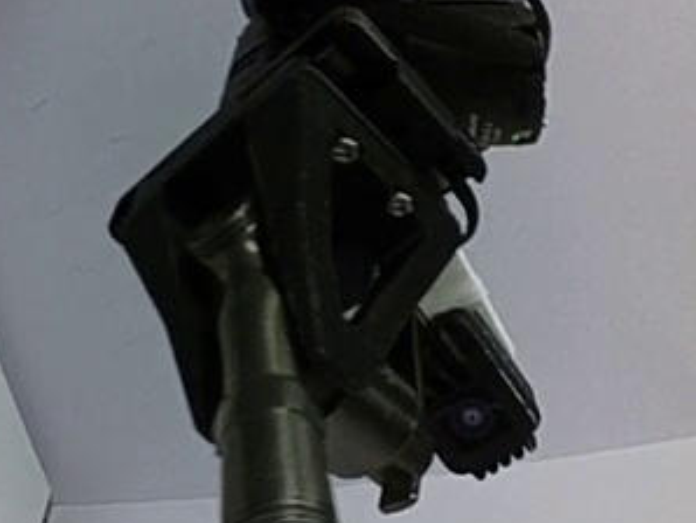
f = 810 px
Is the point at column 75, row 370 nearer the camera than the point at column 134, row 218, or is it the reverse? point at column 134, row 218
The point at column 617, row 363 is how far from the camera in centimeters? 91.7
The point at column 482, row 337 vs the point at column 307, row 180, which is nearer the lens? point at column 307, row 180
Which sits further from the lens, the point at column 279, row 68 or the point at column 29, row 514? point at column 29, row 514
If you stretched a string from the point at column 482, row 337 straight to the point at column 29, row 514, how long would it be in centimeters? 75.6
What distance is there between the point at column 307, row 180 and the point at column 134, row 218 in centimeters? 5.8
